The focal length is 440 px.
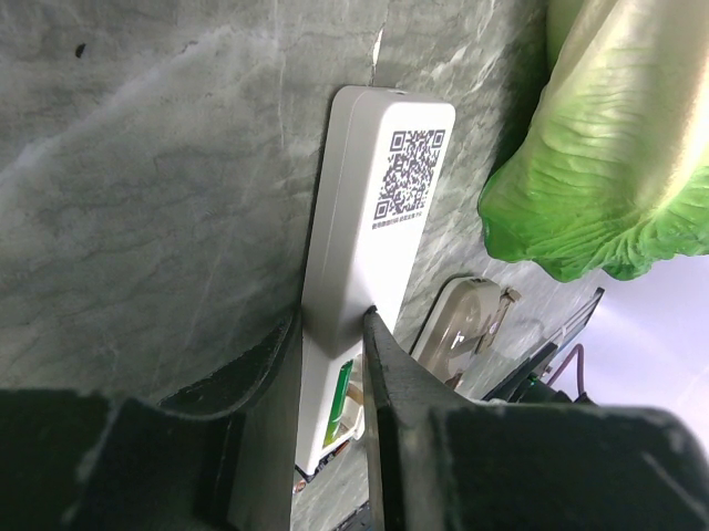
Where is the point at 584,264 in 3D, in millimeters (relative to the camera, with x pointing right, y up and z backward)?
(117, 2, -218)

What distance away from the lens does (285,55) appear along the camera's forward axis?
102mm

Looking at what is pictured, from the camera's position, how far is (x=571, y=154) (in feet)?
0.535

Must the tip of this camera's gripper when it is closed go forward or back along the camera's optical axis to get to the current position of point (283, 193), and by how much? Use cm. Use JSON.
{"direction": "back", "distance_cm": 2.7}

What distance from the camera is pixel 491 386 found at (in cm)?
45.1

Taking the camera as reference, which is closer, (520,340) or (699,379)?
(520,340)

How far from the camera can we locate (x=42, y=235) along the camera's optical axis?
8.4cm

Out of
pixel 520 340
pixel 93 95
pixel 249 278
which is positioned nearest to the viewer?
pixel 93 95

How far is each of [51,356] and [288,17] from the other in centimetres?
9.4

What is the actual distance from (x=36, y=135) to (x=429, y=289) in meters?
0.179

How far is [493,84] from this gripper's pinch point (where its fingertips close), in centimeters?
11.3

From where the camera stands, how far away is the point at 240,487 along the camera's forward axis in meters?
0.065

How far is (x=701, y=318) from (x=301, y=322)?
70.1 cm

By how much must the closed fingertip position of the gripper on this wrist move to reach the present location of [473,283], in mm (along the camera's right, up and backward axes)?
(70, 9, -82)

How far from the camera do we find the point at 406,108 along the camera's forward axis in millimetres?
110

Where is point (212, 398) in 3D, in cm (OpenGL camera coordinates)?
(-2.4, -2.2, -7.4)

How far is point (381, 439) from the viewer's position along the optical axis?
2.60 inches

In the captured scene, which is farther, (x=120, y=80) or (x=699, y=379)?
(x=699, y=379)

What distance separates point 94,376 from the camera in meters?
0.108

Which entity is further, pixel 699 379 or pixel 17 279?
pixel 699 379

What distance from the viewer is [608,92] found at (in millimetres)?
138

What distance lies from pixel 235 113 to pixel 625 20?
11.4 cm

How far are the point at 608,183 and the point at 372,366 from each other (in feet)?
0.413

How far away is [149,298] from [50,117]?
4.7cm

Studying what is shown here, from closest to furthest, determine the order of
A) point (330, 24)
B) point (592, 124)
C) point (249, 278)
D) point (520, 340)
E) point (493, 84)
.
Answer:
point (330, 24) < point (249, 278) < point (592, 124) < point (493, 84) < point (520, 340)

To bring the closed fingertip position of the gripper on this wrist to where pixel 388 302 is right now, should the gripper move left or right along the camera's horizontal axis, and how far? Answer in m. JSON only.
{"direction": "right", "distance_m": 0.018}

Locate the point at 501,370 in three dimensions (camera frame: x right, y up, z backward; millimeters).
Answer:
(153, -105, -446)
